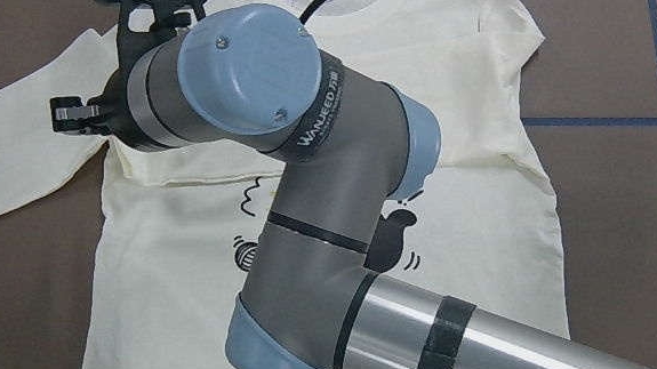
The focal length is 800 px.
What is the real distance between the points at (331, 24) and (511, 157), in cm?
26.3
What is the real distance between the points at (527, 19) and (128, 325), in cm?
56.4
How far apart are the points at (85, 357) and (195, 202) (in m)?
0.194
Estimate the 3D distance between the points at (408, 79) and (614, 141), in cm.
24.0
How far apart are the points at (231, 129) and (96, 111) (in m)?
0.197
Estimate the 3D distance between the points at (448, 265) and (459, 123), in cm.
16.2
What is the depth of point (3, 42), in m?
0.933
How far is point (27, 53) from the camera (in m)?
0.931
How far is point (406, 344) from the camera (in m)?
0.511
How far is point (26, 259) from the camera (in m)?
0.836
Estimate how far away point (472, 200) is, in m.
0.862
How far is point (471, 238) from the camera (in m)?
0.851
